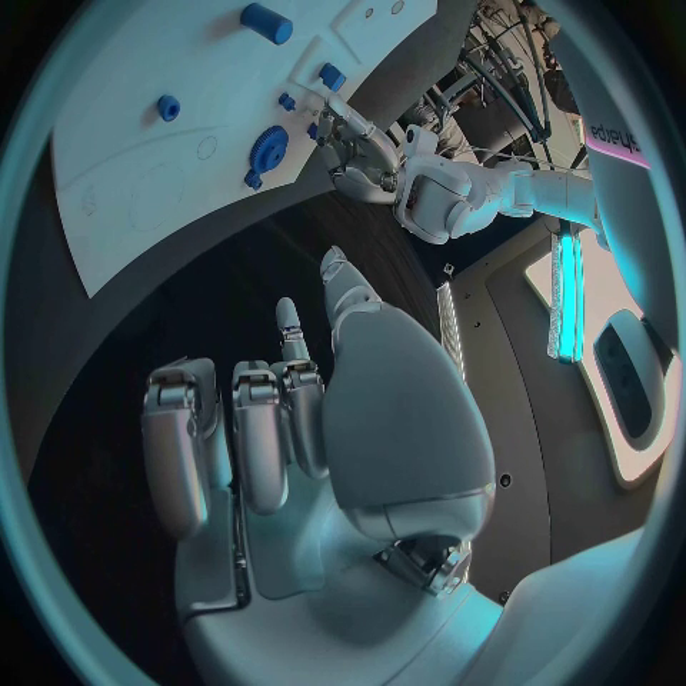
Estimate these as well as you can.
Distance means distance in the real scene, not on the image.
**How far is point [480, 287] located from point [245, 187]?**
235.4 centimeters

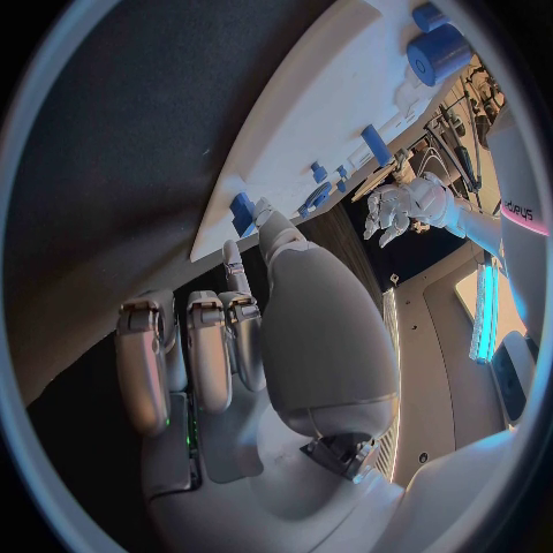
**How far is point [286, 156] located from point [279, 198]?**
8.8 centimeters

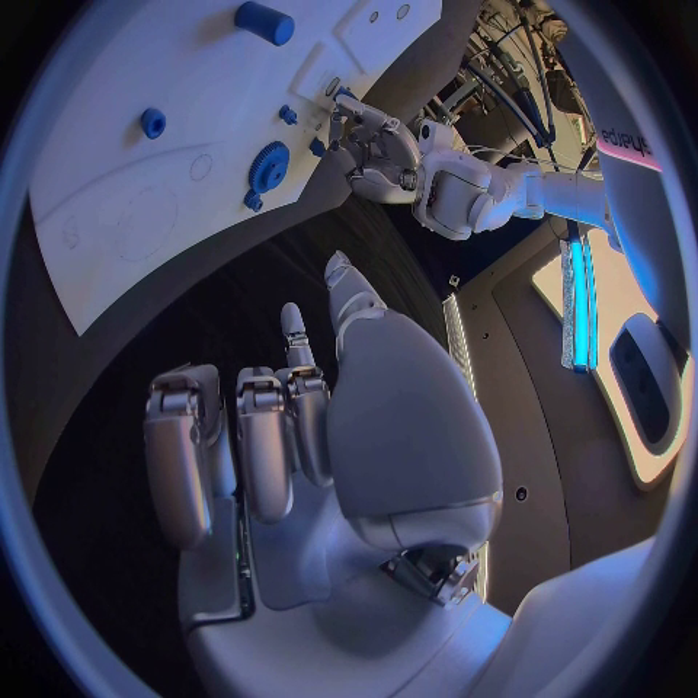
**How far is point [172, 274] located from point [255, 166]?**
15.3 centimeters

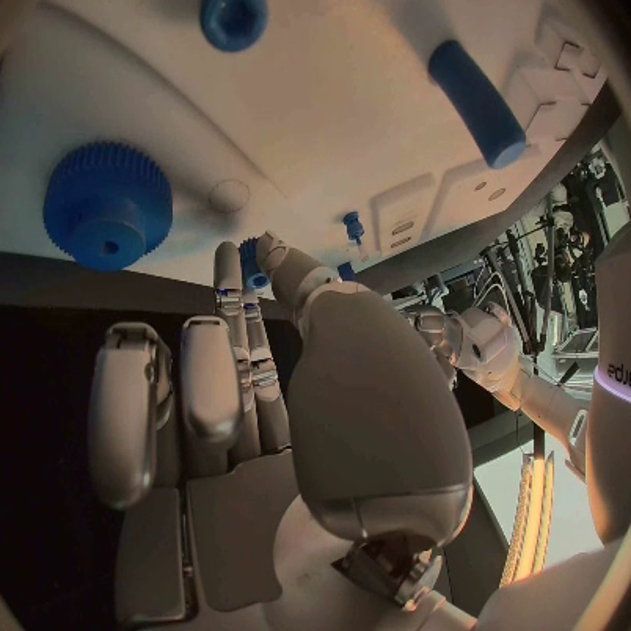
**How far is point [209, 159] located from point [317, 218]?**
9.4 centimeters

